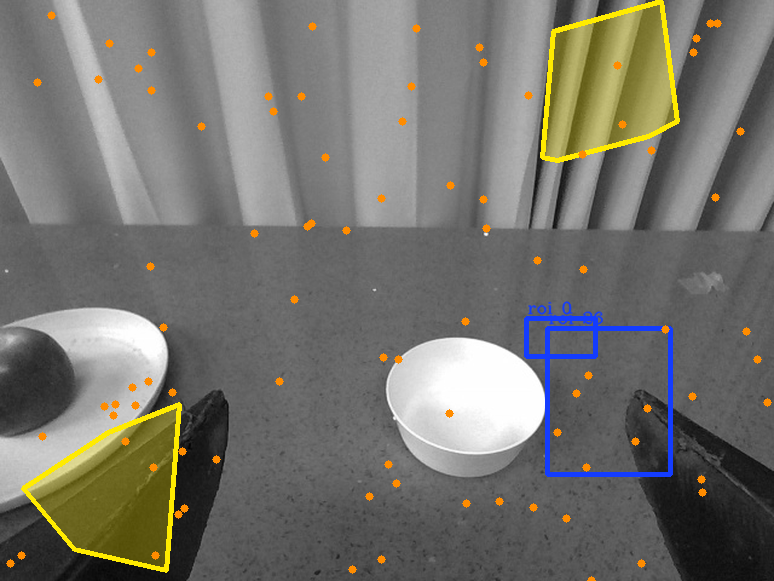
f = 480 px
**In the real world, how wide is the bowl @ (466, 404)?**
The real-world width of the bowl @ (466, 404) is close to 12 cm.

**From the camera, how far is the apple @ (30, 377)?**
Relative to the camera, the apple @ (30, 377) sits at a depth of 37 cm.

